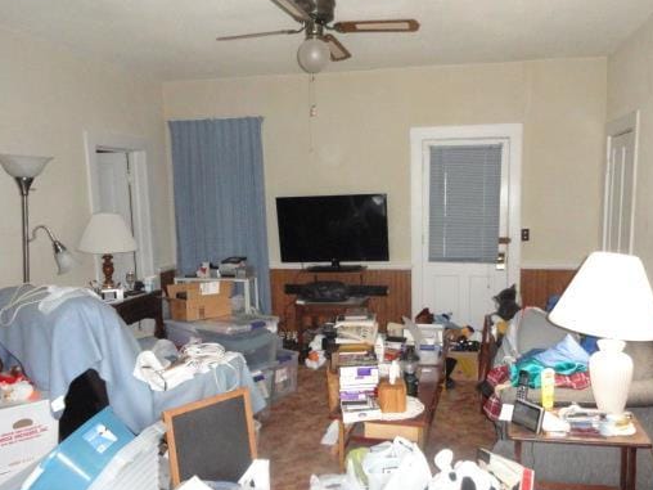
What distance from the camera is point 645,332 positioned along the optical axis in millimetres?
2044

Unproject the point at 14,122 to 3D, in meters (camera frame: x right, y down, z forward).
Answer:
(-2.00, -0.78, 3.77)

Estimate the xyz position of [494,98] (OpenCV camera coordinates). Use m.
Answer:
(1.48, -1.29, 4.91)

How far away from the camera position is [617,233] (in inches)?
166

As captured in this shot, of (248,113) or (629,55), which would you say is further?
(248,113)

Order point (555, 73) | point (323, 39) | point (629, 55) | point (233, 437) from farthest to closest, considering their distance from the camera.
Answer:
point (555, 73), point (629, 55), point (323, 39), point (233, 437)

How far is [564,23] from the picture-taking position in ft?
12.3

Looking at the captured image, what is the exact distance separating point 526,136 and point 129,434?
3.98m

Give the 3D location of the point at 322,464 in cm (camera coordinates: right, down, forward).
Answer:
(-2, 123, 308)

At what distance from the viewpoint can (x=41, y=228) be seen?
395 cm

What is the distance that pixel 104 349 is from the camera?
2603 millimetres

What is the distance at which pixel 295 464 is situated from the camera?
10.2 feet

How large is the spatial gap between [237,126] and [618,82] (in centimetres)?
331

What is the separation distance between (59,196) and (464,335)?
131 inches

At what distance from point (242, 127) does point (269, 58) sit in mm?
888

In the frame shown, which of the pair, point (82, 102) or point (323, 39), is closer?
point (323, 39)

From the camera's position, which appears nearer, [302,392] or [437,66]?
[302,392]

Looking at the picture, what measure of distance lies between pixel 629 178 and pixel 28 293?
3884mm

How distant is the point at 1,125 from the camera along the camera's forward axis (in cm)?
366

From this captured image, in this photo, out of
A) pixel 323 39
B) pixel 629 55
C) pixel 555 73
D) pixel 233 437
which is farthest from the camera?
pixel 555 73

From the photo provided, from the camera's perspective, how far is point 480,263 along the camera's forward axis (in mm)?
5074

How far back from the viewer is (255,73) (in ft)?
17.3

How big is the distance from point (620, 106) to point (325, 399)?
3.15 meters
